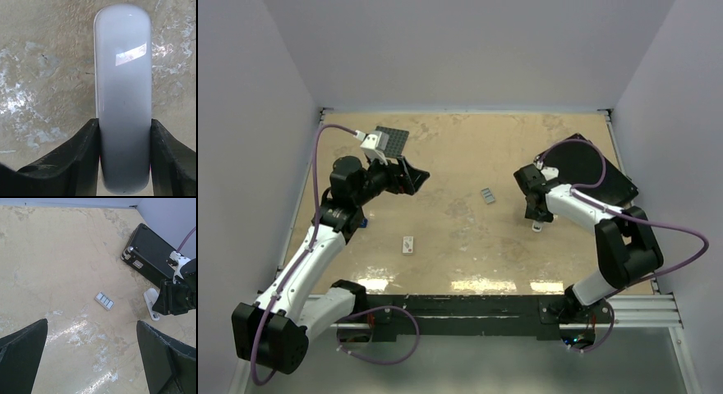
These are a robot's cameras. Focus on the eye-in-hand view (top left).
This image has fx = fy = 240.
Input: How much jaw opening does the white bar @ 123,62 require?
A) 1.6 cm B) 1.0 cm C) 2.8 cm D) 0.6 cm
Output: C)
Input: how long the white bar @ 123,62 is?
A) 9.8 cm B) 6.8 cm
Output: A)
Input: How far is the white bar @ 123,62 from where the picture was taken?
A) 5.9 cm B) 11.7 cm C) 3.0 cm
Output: B)
